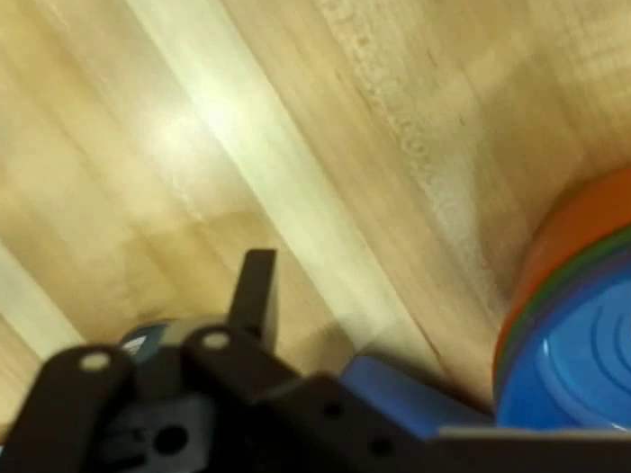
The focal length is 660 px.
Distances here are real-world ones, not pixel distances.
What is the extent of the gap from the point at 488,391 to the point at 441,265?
0.203ft

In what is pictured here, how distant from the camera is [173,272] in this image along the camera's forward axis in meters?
0.26

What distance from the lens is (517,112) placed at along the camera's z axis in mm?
201

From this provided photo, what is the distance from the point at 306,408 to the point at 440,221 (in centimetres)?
14.6

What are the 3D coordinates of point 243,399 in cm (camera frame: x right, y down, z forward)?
(-1.0, 2.3, 9.7)

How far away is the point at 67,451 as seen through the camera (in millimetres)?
89

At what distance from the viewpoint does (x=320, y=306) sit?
0.841 ft

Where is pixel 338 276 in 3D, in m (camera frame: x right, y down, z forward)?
(0.009, 0.015, 0.247)

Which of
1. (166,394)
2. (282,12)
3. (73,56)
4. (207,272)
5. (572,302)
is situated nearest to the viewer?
(166,394)

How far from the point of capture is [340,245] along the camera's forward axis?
0.24 m

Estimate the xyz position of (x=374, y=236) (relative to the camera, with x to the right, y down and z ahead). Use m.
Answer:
(0.021, 0.000, 0.235)

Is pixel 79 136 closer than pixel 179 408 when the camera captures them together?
No

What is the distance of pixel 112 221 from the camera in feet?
0.83

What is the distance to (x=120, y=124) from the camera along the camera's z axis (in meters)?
0.23

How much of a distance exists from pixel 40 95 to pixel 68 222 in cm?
5.1

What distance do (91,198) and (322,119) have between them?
96 millimetres

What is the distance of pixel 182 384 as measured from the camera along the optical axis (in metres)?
0.11

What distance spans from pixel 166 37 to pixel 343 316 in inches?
4.75

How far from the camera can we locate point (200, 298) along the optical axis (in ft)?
0.87

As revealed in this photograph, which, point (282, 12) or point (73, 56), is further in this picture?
point (73, 56)

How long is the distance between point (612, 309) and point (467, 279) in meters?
0.06

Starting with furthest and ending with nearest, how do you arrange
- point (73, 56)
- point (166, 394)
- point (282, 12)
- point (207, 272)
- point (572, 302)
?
point (207, 272) > point (73, 56) > point (282, 12) > point (572, 302) > point (166, 394)

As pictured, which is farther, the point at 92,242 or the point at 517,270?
the point at 92,242
